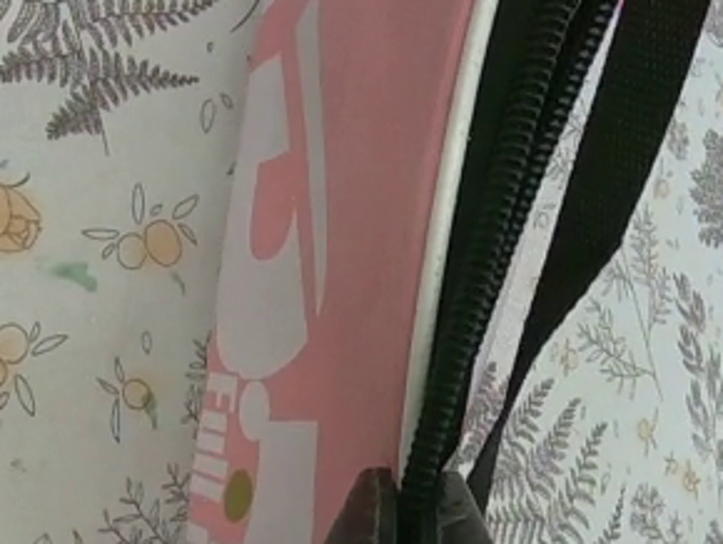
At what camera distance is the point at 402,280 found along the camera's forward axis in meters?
0.139

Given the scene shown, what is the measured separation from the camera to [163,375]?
0.905 feet

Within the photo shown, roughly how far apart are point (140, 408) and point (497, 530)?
0.148 m

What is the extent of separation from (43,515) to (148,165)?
0.099 metres

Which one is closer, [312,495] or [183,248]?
[312,495]

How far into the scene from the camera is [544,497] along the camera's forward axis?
1.205 ft

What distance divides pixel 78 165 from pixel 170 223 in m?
0.030

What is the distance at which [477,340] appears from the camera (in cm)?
13.3

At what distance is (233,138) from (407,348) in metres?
0.176

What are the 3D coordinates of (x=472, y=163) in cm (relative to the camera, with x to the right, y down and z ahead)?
(1.5, -1.4, 13.4)

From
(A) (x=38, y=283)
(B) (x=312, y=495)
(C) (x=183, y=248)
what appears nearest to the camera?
(B) (x=312, y=495)

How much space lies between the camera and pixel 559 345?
381 millimetres

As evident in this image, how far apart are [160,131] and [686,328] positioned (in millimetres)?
262

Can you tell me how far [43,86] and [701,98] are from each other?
311mm

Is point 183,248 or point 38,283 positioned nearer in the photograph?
point 38,283

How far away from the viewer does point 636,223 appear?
417mm

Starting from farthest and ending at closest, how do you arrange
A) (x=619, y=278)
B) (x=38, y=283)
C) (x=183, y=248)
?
(x=619, y=278) > (x=183, y=248) > (x=38, y=283)

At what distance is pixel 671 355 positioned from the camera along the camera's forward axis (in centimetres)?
42.6

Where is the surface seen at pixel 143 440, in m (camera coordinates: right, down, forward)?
(-0.060, 0.047, 0.270)

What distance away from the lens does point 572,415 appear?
1.253 feet

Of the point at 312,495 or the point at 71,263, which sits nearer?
the point at 312,495

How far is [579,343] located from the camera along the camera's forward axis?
387mm

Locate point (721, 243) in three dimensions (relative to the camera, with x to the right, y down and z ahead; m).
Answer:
(0.171, -0.014, 0.457)
